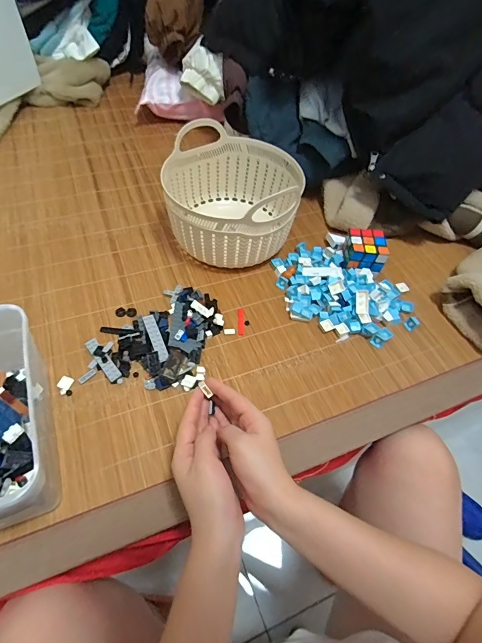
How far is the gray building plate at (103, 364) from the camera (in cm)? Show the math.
Opposite edges: (93, 338), (119, 383)
Physical size ~ 7.0 cm
Apparent size = sqrt((119 - 93)**2 + (383 - 338)**2) = 52 px
Focal length ~ 360 px
Distance from the camera = focal length * physical size / apparent size = 360 * 7.0 / 52 = 48.5 cm
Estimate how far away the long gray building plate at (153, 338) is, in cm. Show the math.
Opposite edges: (147, 315), (165, 362)
Physical size ~ 7.1 cm
Apparent size = sqrt((165 - 147)**2 + (362 - 315)**2) = 50 px
Distance from the camera = focal length * physical size / apparent size = 360 * 7.1 / 50 = 51.1 cm
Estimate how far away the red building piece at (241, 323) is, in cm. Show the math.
Opposite edges: (241, 308), (241, 336)
Physical size ~ 4.2 cm
Apparent size = 336 - 308 = 28 px
Distance from the camera = focal length * physical size / apparent size = 360 * 4.2 / 28 = 54.0 cm
